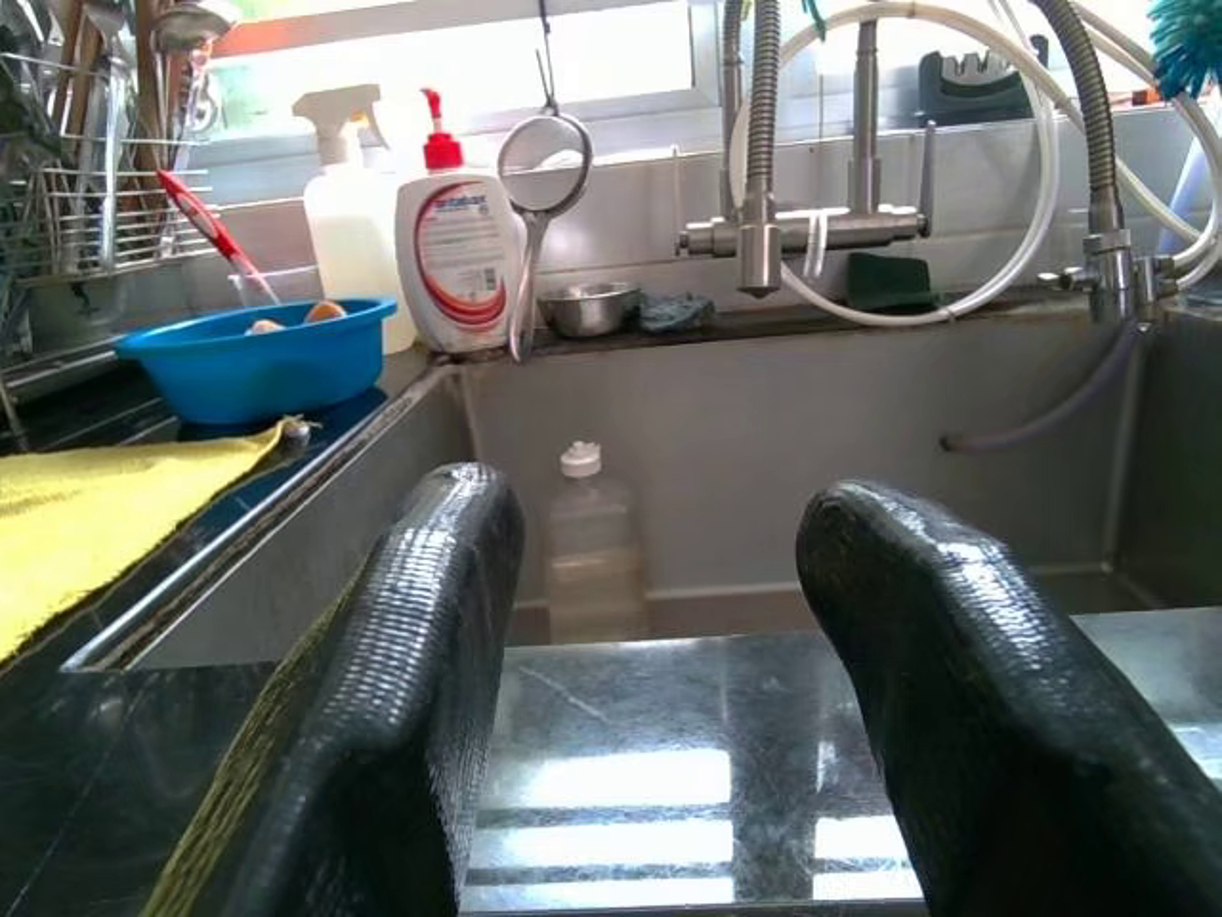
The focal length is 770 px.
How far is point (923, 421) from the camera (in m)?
0.58
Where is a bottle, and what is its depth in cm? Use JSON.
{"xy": [596, 572], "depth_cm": 56.2}
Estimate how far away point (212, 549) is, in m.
0.28
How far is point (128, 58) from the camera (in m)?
0.50
